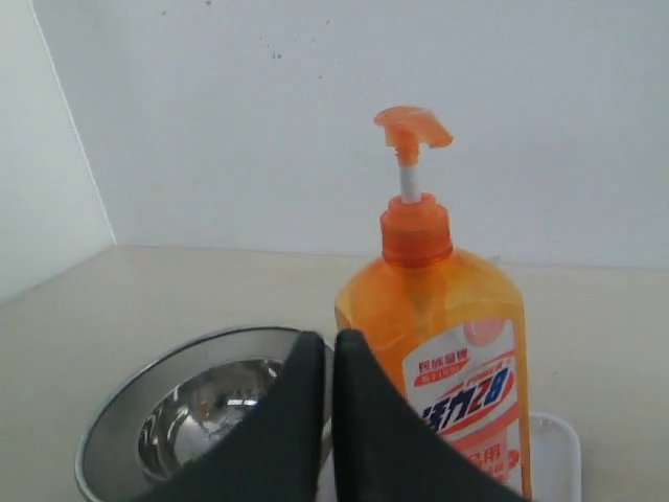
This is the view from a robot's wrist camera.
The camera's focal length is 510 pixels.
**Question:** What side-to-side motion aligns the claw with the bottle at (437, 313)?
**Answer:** right 5.3 cm

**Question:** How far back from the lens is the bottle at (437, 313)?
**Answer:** 25.0 cm

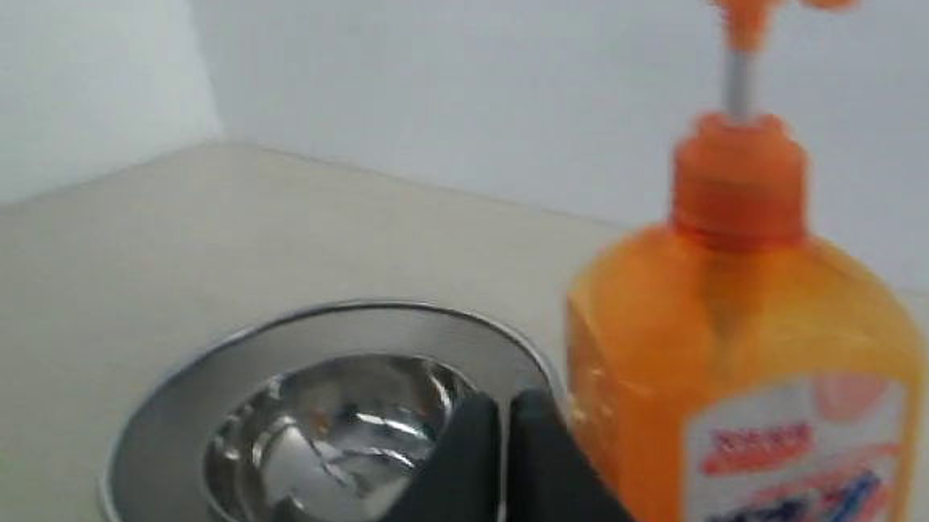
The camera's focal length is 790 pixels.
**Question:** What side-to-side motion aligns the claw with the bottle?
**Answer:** right 6.2 cm

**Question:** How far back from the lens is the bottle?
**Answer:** 20.4 cm

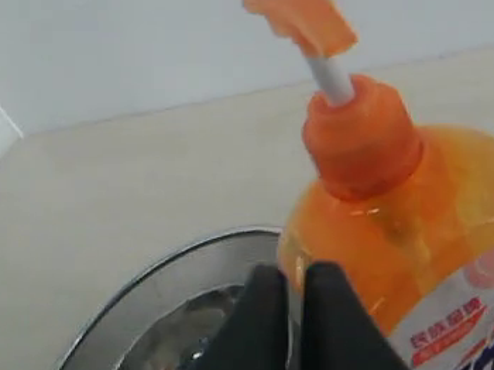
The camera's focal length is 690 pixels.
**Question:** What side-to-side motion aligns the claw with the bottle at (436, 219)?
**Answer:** right 4.5 cm

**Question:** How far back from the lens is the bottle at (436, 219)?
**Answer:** 22.0 cm

